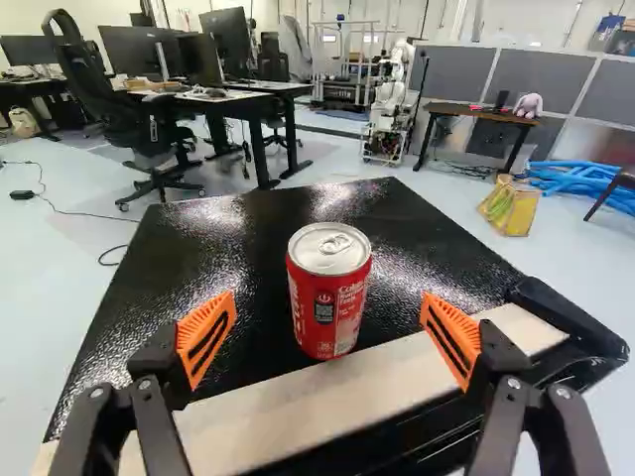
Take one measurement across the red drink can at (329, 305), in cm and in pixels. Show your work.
Real span ≈ 11.2 cm
Edges: (329, 222), (329, 359)
Span in the image = 359 − 222 = 137 px
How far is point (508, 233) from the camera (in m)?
1.76
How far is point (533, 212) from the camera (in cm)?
168.2
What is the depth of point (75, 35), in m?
1.13
